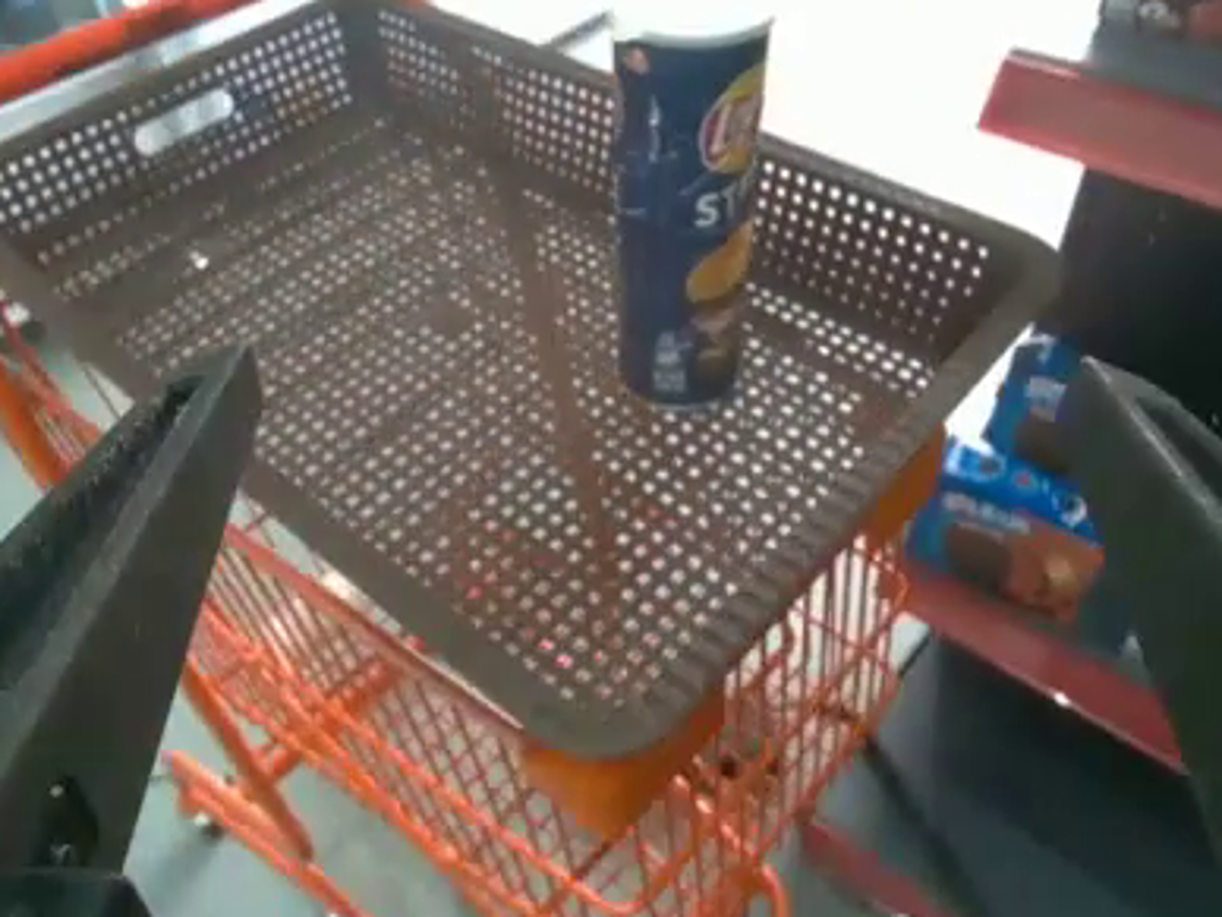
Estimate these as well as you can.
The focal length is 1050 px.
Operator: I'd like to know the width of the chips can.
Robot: Around 6.1 cm.
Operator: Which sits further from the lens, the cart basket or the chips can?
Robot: The cart basket.
